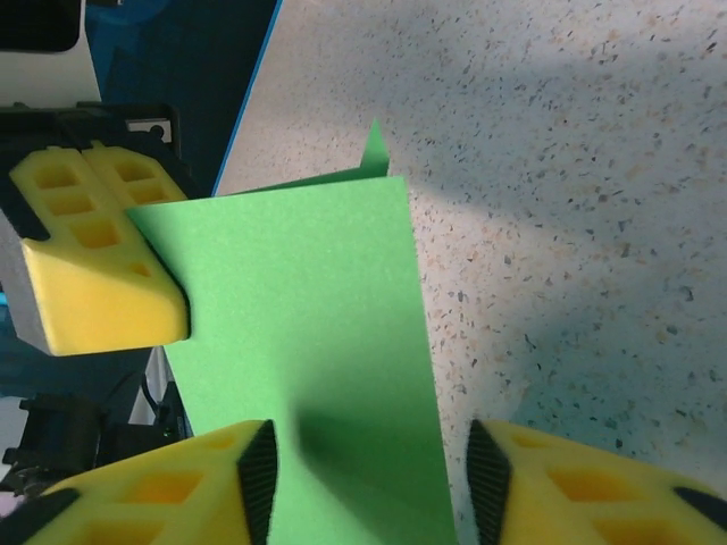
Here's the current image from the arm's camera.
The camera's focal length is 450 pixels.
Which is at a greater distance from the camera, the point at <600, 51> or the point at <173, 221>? the point at <600, 51>
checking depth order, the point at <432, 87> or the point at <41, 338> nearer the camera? the point at <41, 338>
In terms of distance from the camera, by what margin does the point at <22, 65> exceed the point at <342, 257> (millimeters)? 61 millimeters
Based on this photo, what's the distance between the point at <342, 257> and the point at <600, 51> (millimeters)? 144 millimeters
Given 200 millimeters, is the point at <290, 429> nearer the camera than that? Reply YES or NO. YES
